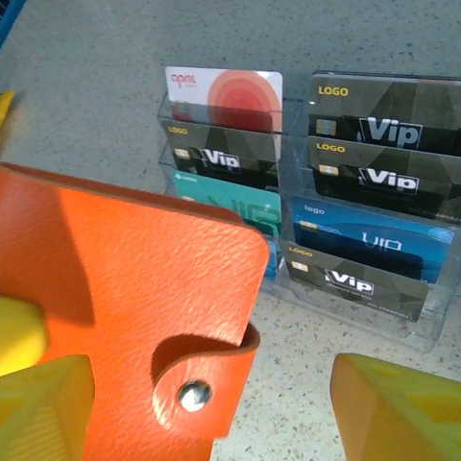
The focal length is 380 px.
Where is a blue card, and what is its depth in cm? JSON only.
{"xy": [403, 247], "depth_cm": 20.4}
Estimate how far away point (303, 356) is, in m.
0.260
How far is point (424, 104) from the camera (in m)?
0.173
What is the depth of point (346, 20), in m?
0.337
